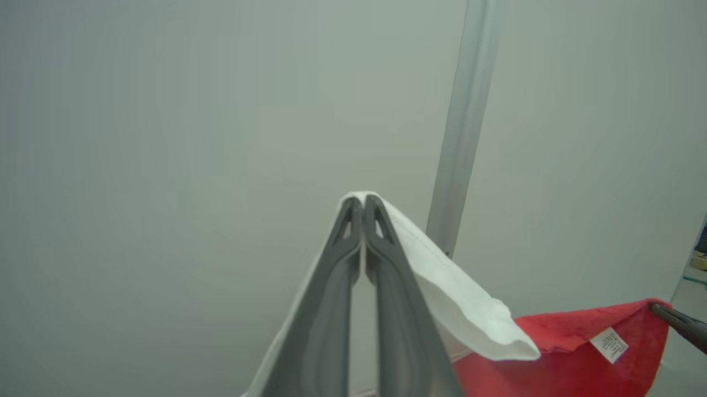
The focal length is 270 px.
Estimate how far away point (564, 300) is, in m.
0.670
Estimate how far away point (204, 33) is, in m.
0.282
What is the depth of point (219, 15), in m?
0.281
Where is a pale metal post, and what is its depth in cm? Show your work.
Position in the image: (463, 125)
Edges: (446, 123), (481, 129)
Size in pixels = sqrt((481 - 446)^2 + (129 - 123)^2) = 36 px
True size ≈ 6.0 cm
Distance from the camera = focal length * true size / size in pixels = 270 * 6.0 / 36 = 45.0 cm
